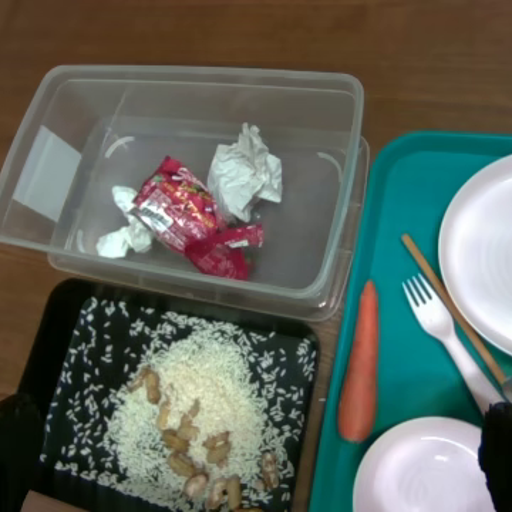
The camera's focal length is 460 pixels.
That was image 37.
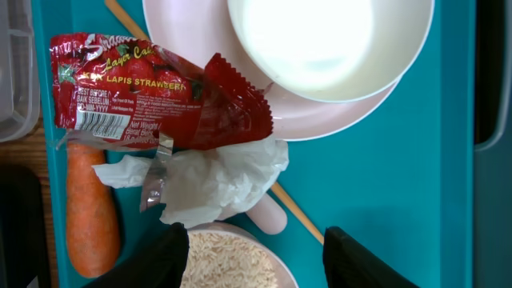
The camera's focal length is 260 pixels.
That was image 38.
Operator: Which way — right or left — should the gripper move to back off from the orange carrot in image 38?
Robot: right
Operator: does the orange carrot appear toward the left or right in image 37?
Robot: right
